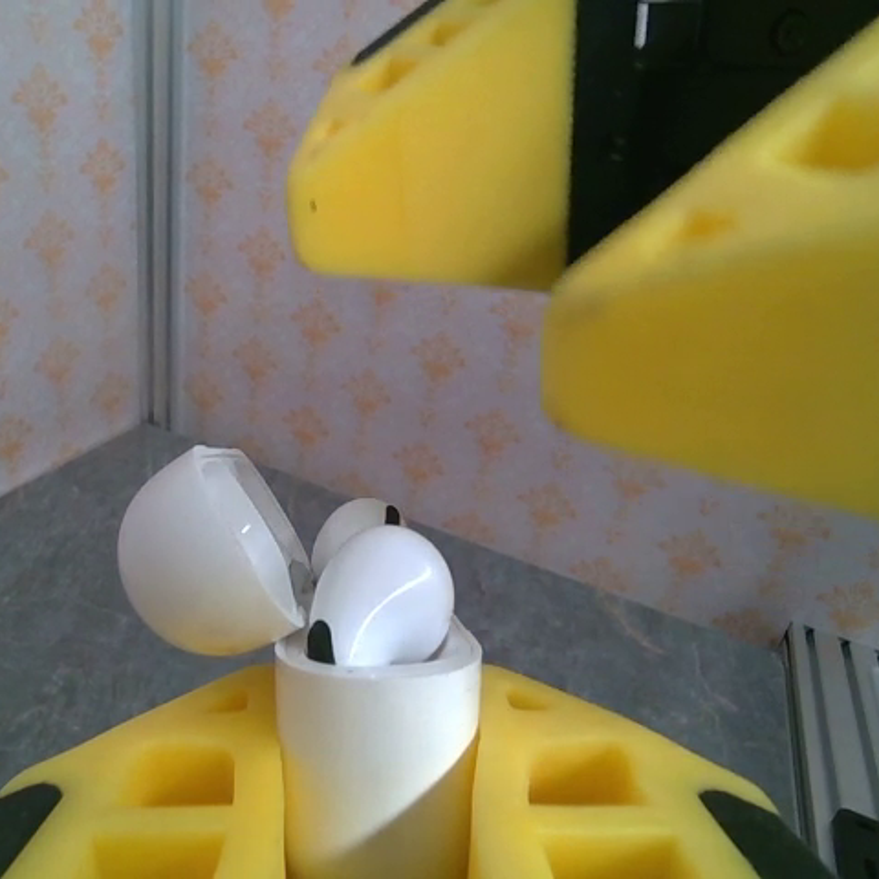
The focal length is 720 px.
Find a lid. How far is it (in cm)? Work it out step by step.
Pixel: (215, 566)
Edge pixels: (157, 474), (260, 645)
Apparent size = sqrt((260 - 157)**2 + (645 - 474)**2) = 200 px
Physical size ~ 1.9 cm
Distance from the camera = focal length * physical size / apparent size = 720 * 1.9 / 200 = 6.8 cm
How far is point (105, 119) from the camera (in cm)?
70.0
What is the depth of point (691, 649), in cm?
61.6
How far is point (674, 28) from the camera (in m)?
0.13
